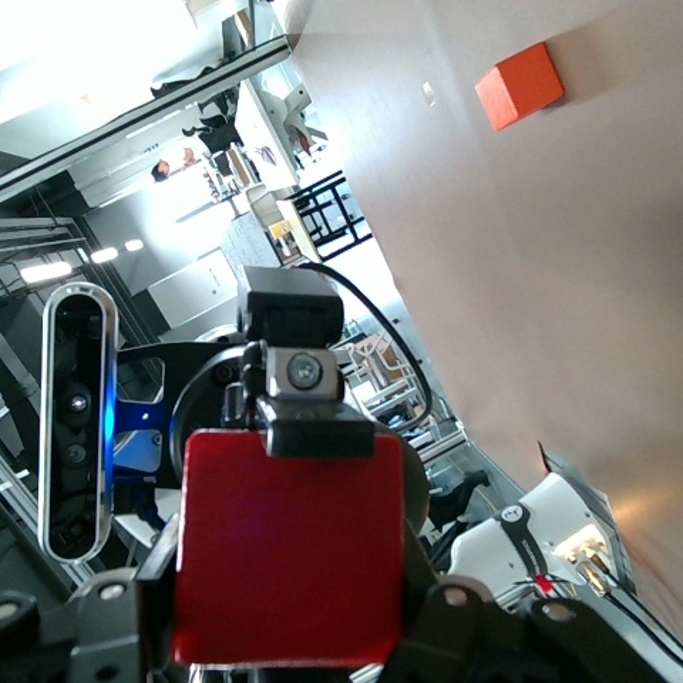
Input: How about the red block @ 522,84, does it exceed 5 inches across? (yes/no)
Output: No.
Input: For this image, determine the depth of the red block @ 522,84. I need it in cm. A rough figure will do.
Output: 47
